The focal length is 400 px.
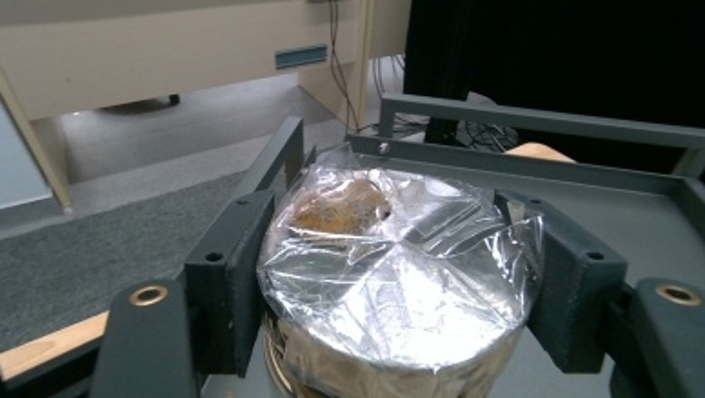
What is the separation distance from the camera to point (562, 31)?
105.0 cm

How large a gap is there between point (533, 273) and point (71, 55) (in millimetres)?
1599

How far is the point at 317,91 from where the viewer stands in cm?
231.0

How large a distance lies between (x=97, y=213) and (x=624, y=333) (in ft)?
5.673

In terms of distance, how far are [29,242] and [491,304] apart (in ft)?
5.613

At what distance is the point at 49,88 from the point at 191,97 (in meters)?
0.987

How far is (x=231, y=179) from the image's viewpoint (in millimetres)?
1693

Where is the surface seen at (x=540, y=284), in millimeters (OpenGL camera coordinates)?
(38, -17, -81)

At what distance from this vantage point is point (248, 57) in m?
1.543

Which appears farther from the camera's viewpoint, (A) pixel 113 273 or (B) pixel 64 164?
(B) pixel 64 164

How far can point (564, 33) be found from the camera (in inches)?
41.11

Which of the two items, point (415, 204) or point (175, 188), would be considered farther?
point (175, 188)

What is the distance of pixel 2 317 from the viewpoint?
1108mm

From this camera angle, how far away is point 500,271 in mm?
76

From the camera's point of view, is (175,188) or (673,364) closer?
(673,364)

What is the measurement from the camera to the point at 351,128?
6.572 feet

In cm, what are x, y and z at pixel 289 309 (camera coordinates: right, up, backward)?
(-1.1, -2.0, -7.0)

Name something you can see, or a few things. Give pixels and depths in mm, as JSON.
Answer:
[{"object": "round jar", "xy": [397, 286], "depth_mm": 72}]
